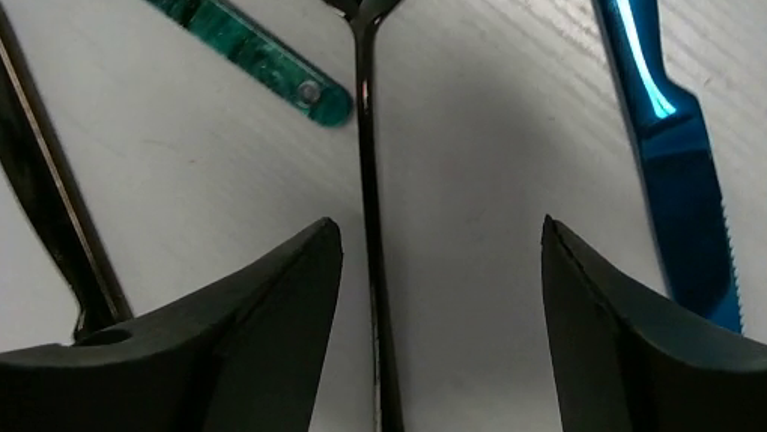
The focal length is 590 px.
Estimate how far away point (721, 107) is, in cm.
16.0
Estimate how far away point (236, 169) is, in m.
0.170
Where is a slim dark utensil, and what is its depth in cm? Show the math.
Pixel: (29, 148)
Endpoints: (8, 177), (63, 154)
Apparent size = √((63 − 8)² + (177 − 154)²) = 60 px
Physical size ≈ 1.8 cm
Distance from the camera = focal length × physical size ÷ apparent size = 590 × 1.8 ÷ 60 = 17.7 cm
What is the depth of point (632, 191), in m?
0.166
